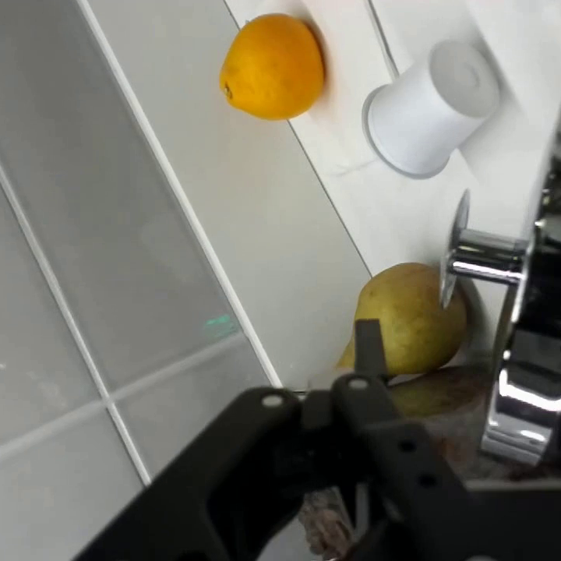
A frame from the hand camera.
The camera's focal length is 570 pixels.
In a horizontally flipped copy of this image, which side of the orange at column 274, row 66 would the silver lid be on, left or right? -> left
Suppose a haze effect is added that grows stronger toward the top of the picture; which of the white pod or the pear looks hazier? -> the white pod
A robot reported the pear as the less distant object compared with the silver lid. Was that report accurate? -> no
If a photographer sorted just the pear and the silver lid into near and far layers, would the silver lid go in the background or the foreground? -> the foreground
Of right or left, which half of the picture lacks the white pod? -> left
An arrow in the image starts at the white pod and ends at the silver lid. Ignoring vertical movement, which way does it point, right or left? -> right
